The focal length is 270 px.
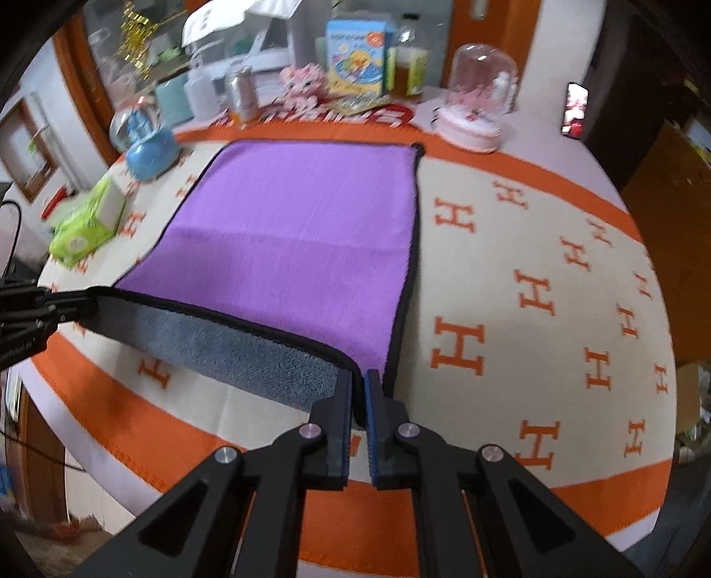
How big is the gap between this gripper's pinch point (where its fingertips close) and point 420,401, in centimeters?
8.8

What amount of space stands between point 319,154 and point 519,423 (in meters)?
0.370

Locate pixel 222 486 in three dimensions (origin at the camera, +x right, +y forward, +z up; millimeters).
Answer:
(-32, 48, -43)

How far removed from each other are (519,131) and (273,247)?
0.535 meters

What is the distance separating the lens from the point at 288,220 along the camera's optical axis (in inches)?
10.36

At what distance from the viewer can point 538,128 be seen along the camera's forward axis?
42.9 cm

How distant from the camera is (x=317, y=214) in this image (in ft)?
0.874

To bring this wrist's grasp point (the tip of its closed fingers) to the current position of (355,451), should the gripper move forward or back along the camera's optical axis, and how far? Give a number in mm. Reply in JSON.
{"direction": "forward", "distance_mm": 49}

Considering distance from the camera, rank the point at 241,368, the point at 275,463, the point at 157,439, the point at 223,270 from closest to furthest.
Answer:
the point at 275,463 → the point at 241,368 → the point at 157,439 → the point at 223,270

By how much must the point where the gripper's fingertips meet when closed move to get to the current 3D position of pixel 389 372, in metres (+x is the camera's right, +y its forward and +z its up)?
(0.023, 0.067, -0.013)

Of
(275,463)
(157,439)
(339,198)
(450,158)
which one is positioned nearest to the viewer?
(275,463)

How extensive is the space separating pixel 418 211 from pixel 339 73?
1.352ft

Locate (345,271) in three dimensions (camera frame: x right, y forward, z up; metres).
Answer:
(-0.010, 0.238, 0.030)

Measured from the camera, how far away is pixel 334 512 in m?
0.156

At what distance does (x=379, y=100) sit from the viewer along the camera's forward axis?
0.405m

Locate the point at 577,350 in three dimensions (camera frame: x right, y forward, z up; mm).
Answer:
(224, 207, -45)

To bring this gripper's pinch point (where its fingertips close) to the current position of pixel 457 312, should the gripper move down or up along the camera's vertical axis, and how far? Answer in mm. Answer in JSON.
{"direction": "up", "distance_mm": 31}

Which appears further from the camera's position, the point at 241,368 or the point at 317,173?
the point at 317,173

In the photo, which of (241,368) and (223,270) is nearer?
(241,368)

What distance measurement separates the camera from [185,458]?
0.166m

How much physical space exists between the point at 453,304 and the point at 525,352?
0.269ft

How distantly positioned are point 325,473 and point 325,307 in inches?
6.59

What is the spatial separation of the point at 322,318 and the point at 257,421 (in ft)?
0.321

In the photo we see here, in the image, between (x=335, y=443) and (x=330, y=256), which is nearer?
(x=335, y=443)

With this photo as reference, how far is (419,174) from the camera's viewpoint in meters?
0.306

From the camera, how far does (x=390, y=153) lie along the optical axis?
313mm

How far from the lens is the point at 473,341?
0.702ft
